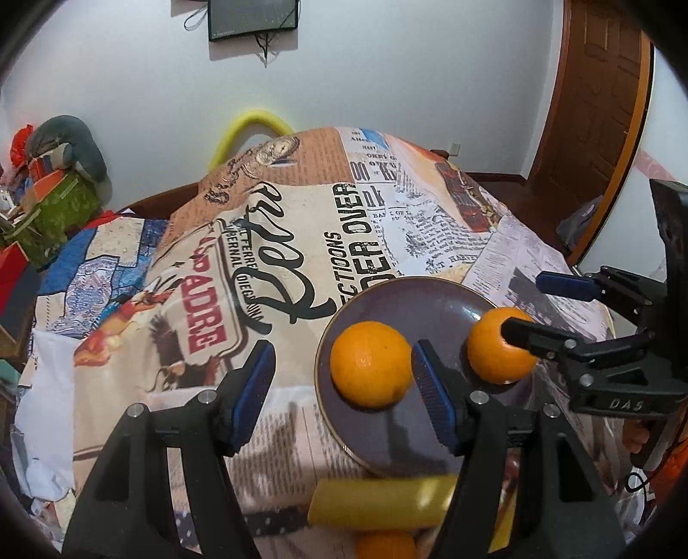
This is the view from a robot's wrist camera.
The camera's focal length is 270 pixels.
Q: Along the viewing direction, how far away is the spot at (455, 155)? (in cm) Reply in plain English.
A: The distance between the lens and the spot at (455, 155) is 159 centimetres.
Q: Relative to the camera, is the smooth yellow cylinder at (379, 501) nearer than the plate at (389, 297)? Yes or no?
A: yes
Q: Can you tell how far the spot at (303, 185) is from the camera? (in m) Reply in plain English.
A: The spot at (303, 185) appears at a camera distance of 0.42 metres.
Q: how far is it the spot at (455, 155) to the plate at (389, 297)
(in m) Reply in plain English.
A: The straight-line distance between the spot at (455, 155) and the plate at (389, 297) is 1.76 metres.
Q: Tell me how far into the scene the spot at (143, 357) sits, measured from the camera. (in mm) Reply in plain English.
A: The spot at (143, 357) is at a depth of 196 millimetres.
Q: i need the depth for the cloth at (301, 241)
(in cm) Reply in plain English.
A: The cloth at (301, 241) appears at a camera distance of 34 centimetres.
